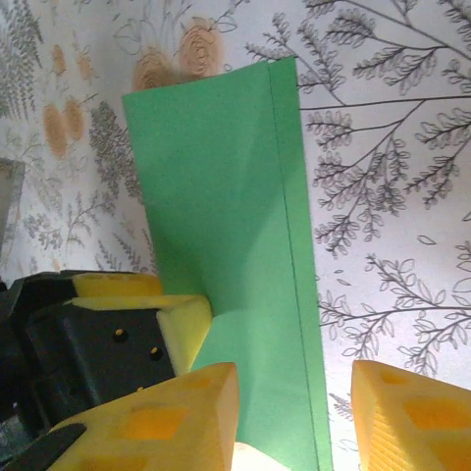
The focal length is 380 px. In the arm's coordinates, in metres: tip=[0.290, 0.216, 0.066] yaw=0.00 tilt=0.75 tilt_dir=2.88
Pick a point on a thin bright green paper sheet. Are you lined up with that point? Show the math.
Thin bright green paper sheet: at (216, 141)
Spot straight below the gripper: (399, 306)
Gap right in the picture ≈ -0.089 m
Gap up in the picture ≈ 0.055 m
Picture right, in the arm's axes = (cos(yaw), sin(yaw)) = (cos(0.00), sin(0.00)) = (1.000, 0.000)
Picture up, in the arm's axes = (-sin(yaw), cos(yaw)) = (0.000, 1.000)
Move = gap right × picture right + gap up × picture up = -0.089 × (1.000, 0.000) + 0.055 × (0.000, 1.000) = (-0.089, 0.055) m
Goal = tip + move = (0.290, 0.216) + (-0.089, 0.055) = (0.201, 0.271) m
Distance to move = √((-0.089)² + 0.055²) = 0.105 m
Lined up (within 0.02 m)? 0.105 ≥ 0.02, so no
